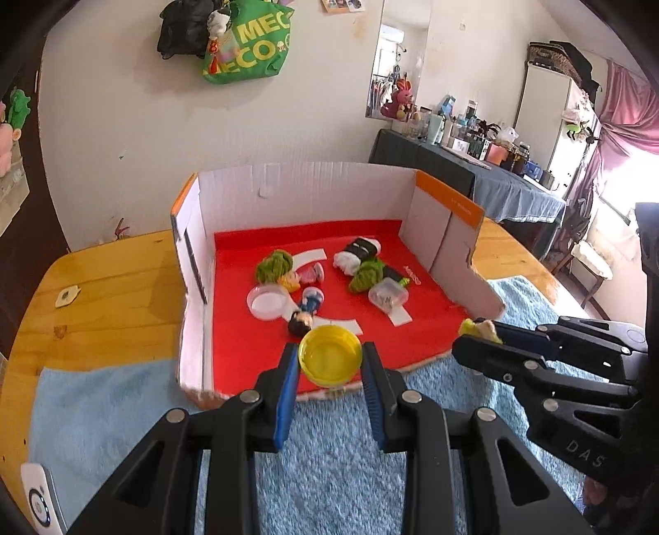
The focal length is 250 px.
For this image, is the camera closer to point 221,391 or not, when compared with the figurine at 306,315? True or false? Answer: True
Which is farther away in this picture, the cardboard box at 304,193 or the yellow cap at 330,354? Answer: cardboard box
Which of point 459,331 and point 275,408 is at the front, depth-wise? Answer: point 275,408
How far away does point 240,352 sit from the point where this was shot (mm)? Just the number. Answer: 198
How far from the camera would you say point 393,293 is (mm)? Just the number. Answer: 251
